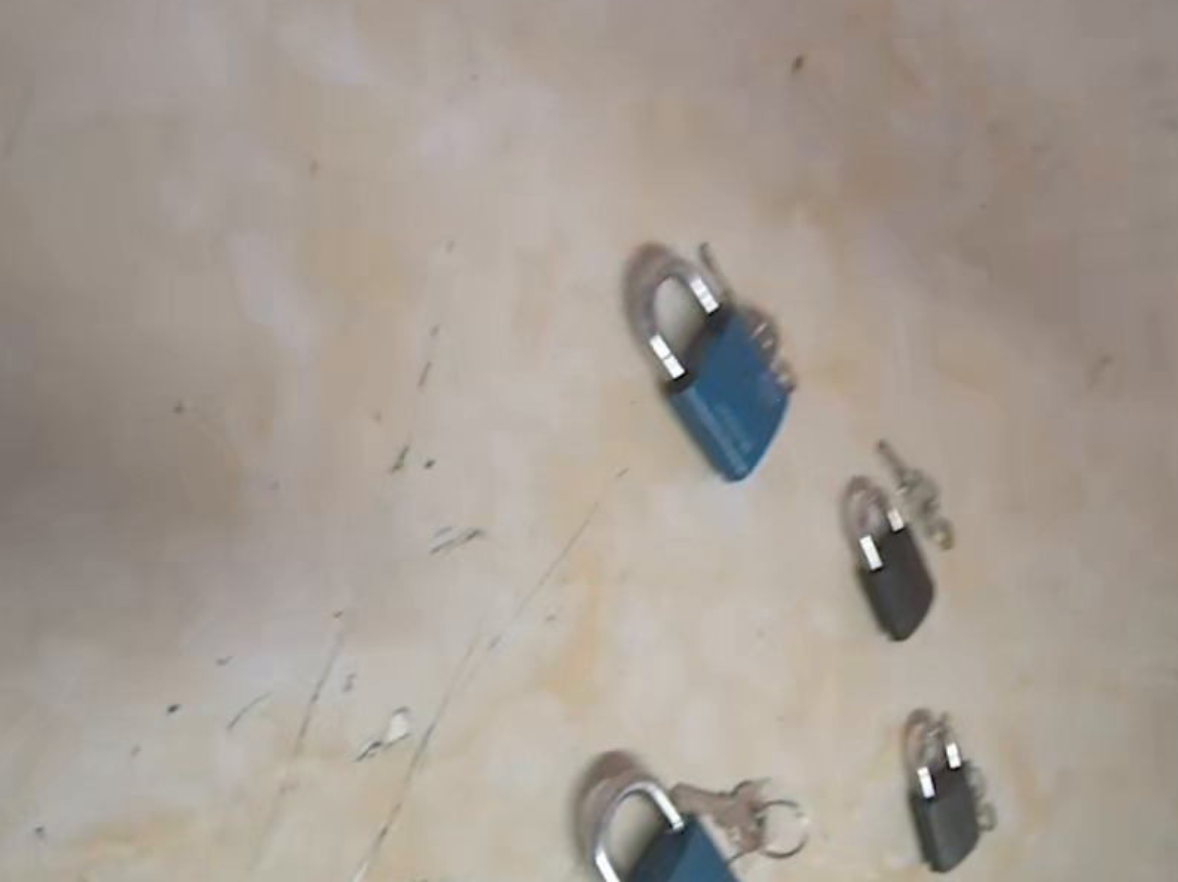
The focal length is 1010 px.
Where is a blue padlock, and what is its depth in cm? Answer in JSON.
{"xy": [730, 383], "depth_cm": 29.8}
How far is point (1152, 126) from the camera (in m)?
0.604
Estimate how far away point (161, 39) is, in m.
0.200
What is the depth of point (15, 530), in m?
0.179
